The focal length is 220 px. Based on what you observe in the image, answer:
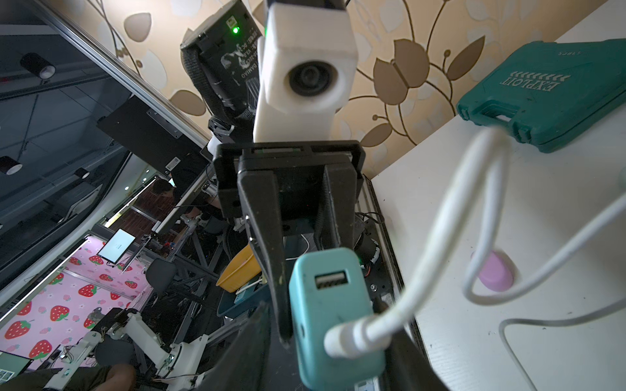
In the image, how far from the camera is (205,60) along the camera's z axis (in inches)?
6.23

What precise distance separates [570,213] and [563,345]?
0.548 ft

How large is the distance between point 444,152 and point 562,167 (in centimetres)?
22.4

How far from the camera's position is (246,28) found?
0.164m

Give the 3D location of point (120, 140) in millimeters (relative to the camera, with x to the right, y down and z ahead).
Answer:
(-674, -161, 746)

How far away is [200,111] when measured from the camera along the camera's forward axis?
655 mm

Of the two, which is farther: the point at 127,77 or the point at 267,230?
the point at 127,77

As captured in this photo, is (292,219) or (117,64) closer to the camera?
(292,219)

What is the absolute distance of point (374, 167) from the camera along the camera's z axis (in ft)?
2.479

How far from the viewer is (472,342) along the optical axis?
306 mm

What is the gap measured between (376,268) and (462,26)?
60.0 cm

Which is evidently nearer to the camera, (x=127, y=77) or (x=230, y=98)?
(x=230, y=98)

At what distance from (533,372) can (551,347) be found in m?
0.035

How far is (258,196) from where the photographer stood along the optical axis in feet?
0.434

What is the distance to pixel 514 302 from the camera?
29.8 cm

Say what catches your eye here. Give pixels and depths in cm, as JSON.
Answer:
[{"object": "pink oval case", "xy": [494, 274], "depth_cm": 32.6}]

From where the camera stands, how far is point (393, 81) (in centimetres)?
61.6

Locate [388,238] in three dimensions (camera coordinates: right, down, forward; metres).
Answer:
(0.169, 0.103, 0.525)
